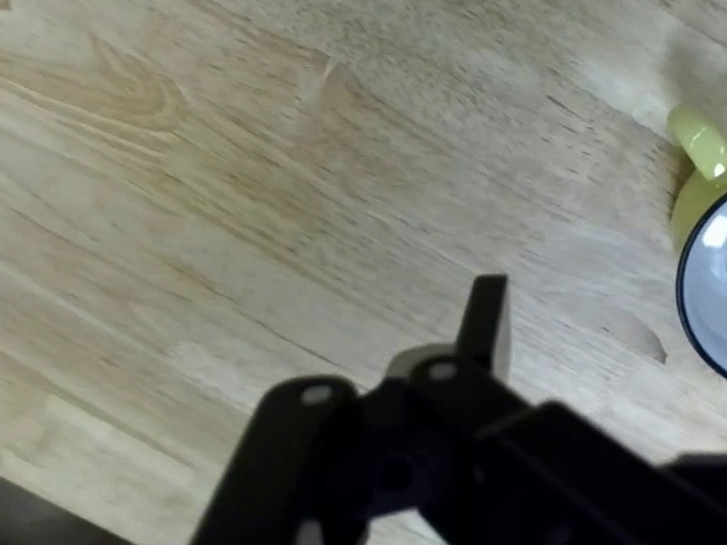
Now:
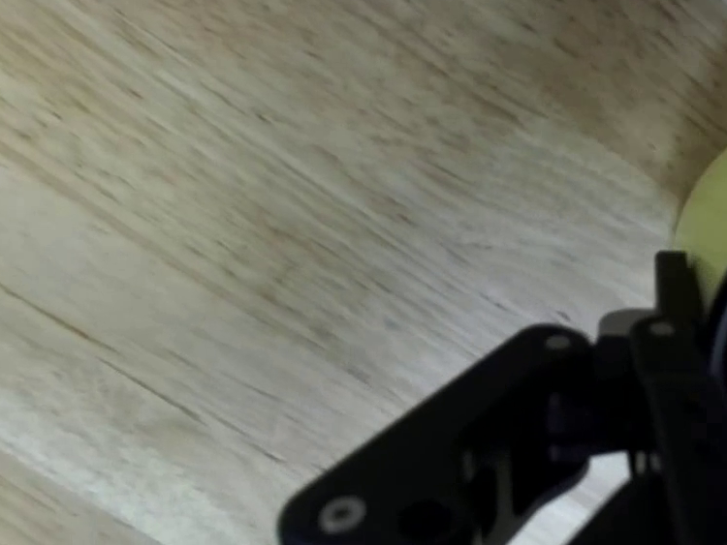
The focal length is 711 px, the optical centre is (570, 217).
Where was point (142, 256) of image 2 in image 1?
[358, 311]
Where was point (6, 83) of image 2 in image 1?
[280, 222]
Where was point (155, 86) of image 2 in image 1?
[364, 217]
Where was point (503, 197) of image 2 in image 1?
[565, 264]
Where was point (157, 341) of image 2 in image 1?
[368, 359]
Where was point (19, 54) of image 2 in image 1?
[288, 206]
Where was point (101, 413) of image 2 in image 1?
hidden
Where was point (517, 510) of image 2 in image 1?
on the gripper
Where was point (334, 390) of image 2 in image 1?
hidden
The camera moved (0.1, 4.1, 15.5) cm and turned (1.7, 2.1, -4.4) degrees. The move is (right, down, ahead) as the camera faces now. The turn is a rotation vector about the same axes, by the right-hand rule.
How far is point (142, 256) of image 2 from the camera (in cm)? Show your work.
In image 1: (358, 311)
Lens distortion: small
Corrected for the turn = (358, 311) rotated by (-1.7, -2.1, 4.4) degrees = (321, 316)
Disparity in x = 321 − 142 = 179 px
Pixels from centre = 321 − 570 = -249 px
Depth = (focal length × move right − pixels from centre × move ahead) / disparity = (711 × 0.1 − (-249) × 15.5) / 179 = (71.1 − (-3859.5)) / 179 = 3930.6 / 179 = 22.0 cm
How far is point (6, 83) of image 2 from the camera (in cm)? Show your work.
In image 1: (280, 222)
Lens distortion: small
Corrected for the turn = (280, 222) rotated by (-1.7, -2.1, 4.4) degrees = (249, 220)
Disparity in x = 249 − 6 = 243 px
Pixels from centre = 249 − 570 = -321 px
Depth = (focal length × move right − pixels from centre × move ahead) / disparity = (711 × 0.1 − (-321) × 15.5) / 243 = (71.1 − (-4975.5)) / 243 = 5046.6 / 243 = 20.8 cm
